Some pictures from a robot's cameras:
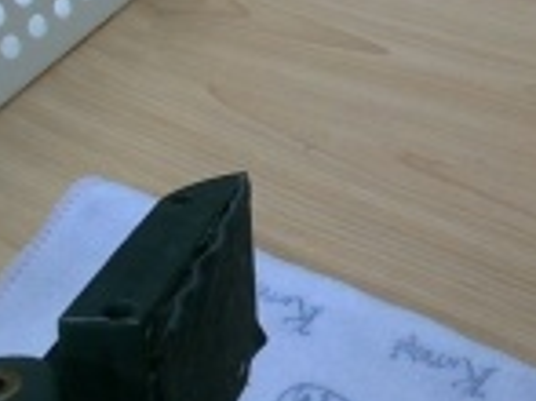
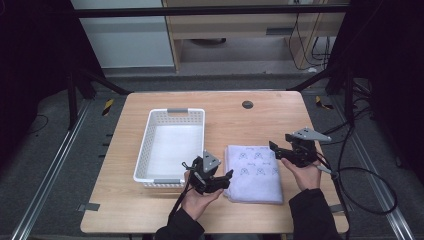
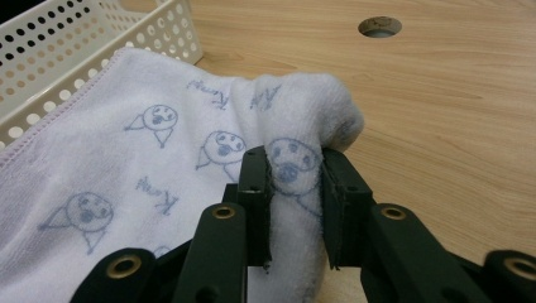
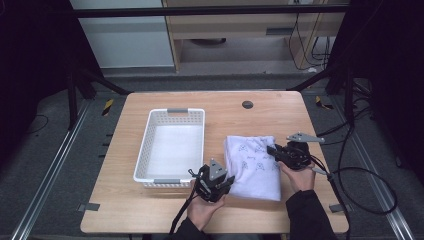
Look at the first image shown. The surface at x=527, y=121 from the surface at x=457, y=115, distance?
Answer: 2.7 centimeters
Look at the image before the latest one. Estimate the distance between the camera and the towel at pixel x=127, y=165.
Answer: 12.3 centimeters
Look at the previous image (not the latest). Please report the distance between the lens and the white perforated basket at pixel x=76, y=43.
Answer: 39.3 centimeters
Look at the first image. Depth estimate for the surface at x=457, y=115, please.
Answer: 29.8 centimeters
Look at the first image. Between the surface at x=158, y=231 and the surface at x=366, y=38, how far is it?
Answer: 26.9 centimeters
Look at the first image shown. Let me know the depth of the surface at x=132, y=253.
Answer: 8.3 centimeters
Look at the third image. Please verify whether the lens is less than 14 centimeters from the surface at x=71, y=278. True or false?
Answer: true
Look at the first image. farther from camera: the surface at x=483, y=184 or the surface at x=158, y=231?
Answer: the surface at x=483, y=184
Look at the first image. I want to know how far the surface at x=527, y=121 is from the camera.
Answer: 28.9 centimeters
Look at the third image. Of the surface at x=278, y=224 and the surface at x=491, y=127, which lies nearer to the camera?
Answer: the surface at x=278, y=224
